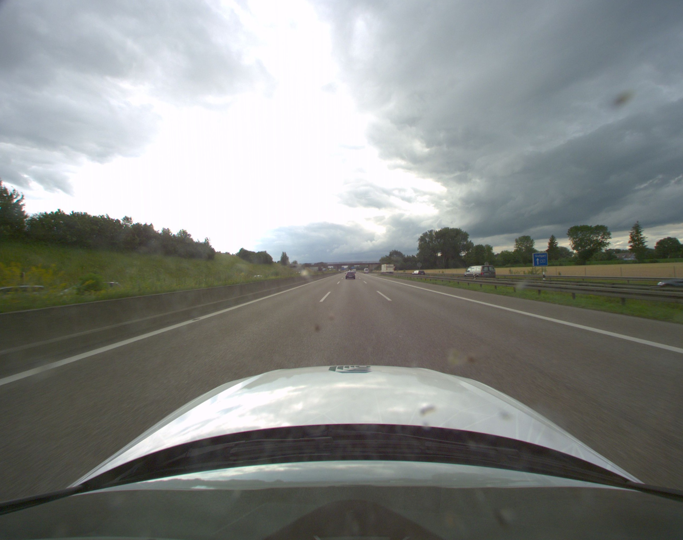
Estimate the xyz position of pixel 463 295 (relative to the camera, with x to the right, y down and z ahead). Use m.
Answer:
(6.79, 1.56, 14.75)

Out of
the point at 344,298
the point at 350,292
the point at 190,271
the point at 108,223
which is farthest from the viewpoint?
the point at 190,271

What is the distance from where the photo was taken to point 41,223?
1416 inches

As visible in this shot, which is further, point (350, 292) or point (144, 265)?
point (144, 265)

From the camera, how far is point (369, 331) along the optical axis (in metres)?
6.42

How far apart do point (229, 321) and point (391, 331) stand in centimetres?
522

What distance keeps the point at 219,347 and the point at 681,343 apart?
30.5 ft

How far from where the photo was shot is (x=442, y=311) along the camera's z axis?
936 cm

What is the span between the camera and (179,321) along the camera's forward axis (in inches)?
333

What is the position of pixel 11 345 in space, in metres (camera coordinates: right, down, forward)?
(-5.72, 1.30, 4.36)

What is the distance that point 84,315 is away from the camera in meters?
5.62

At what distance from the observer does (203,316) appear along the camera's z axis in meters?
9.11

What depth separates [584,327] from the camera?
652 cm

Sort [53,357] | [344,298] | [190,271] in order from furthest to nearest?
[190,271] > [344,298] > [53,357]

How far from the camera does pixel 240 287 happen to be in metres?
13.7

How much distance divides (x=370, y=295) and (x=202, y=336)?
10.9 meters

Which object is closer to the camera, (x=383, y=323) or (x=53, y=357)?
(x=53, y=357)

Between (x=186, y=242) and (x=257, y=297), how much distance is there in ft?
197

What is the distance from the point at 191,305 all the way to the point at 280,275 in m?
15.8

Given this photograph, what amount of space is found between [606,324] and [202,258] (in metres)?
80.6

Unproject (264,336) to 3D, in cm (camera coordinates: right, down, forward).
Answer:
(-194, 159, 605)

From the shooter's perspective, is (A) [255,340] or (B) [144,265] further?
(B) [144,265]

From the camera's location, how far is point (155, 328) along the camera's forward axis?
24.1ft
